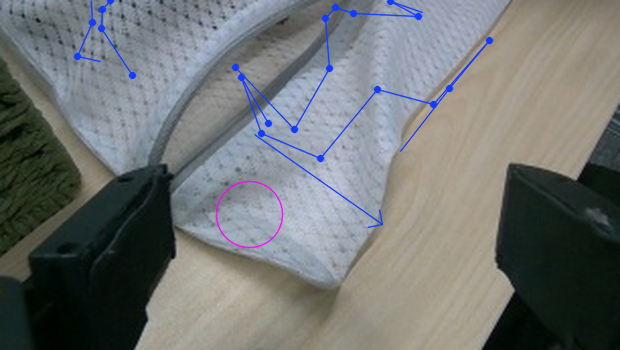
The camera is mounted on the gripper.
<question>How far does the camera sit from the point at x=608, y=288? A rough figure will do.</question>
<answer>Roughly 3 inches from the viewpoint.</answer>
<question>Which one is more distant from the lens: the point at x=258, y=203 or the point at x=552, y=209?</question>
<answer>The point at x=258, y=203 is further.</answer>
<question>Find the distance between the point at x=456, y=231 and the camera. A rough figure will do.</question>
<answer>Estimated at 7 inches.</answer>
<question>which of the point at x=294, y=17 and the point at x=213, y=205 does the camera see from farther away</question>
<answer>Looks like the point at x=294, y=17.</answer>
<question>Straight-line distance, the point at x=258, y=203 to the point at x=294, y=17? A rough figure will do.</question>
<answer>Close to 5 inches.</answer>
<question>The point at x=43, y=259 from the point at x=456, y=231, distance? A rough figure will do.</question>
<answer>Looks like 6 inches.</answer>
